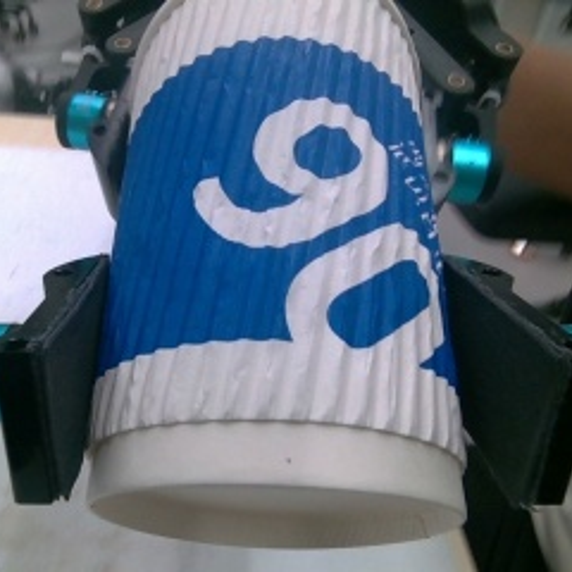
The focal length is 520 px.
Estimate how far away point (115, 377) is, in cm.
8.4
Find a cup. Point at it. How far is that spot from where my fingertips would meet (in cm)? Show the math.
Where the fingertips would meet: pixel (270, 295), depth ≈ 11.2 cm
Cup: pixel (280, 260), depth ≈ 8.0 cm
Forward = object depth − fingertip depth = 8.0 − 11.2 = -3.2 cm
Right of the fingertips ≈ -0.1 cm
Down from the fingertips ≈ -0.6 cm
Straight-line distance = √(forward² + right² + down²) = √((-3.2)² + (-0.1)² + (-0.6)²) = 3.3 cm
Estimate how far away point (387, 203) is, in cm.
8.6
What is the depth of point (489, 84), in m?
0.15
